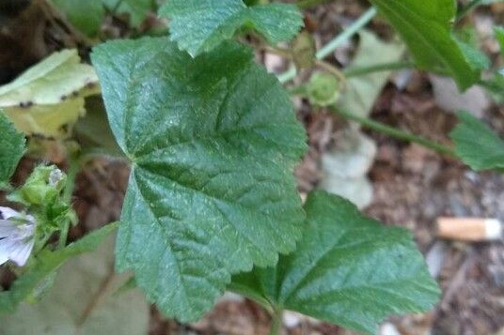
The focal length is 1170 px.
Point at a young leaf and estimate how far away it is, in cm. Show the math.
Position in the image: (199, 167)
Edge pixels: (168, 40), (211, 305)
Span in pixels = √((211 - 168)² + (305 - 40)²) = 268 px
True span ≈ 7.8 cm
Depth = focal length · true span / span in pixels = 1170 · 7.8 / 268 = 34.1 cm
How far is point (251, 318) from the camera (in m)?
0.442
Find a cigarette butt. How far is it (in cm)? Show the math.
Position in the image: (469, 229)
Edge pixels: (437, 228), (501, 230)
Span in pixels = √((501 - 437)² + (230 - 228)²) = 64 px
True span ≈ 2.6 cm
Depth = focal length · true span / span in pixels = 1170 · 2.6 / 64 = 47.5 cm
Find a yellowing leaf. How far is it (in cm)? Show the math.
Position in the image: (48, 95)
Edge pixels: (7, 115), (94, 71)
Span in pixels = √((94 - 7)² + (115 - 71)²) = 97 px
True span ≈ 3.1 cm
Depth = focal length · true span / span in pixels = 1170 · 3.1 / 97 = 37.4 cm
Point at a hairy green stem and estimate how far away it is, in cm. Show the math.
Position in the image: (395, 132)
Edge pixels: (332, 108), (453, 153)
Span in pixels = √((453 - 332)² + (153 - 108)²) = 129 px
True span ≈ 4.8 cm
Depth = focal length · true span / span in pixels = 1170 · 4.8 / 129 = 43.5 cm
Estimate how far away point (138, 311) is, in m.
0.414
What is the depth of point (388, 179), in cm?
48.4
